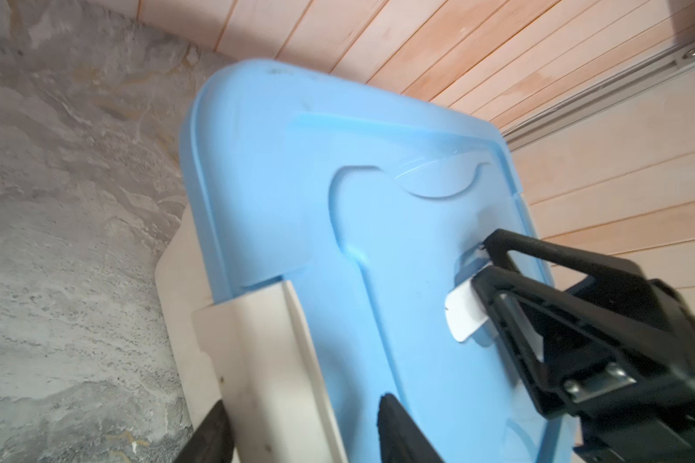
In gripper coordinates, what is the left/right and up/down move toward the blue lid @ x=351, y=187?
0.9 inches right, 1.9 inches up
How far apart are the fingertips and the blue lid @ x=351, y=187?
3.4 inches
